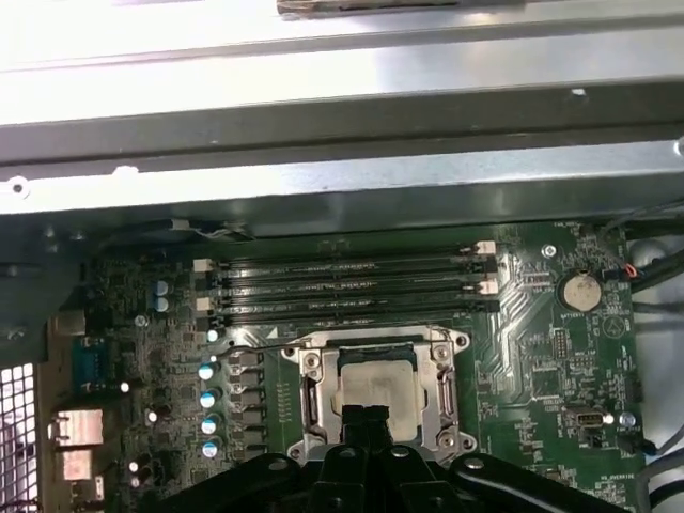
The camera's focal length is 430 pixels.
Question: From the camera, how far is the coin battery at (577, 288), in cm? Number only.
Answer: 22.6

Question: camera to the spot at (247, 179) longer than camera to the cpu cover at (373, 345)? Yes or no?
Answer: No.

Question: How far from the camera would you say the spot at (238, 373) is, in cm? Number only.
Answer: 23.2

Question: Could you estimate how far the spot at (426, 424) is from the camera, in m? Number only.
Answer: 0.223

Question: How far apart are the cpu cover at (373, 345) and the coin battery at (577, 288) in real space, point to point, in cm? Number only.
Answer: 11.4

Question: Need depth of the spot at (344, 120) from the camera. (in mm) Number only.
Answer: 86

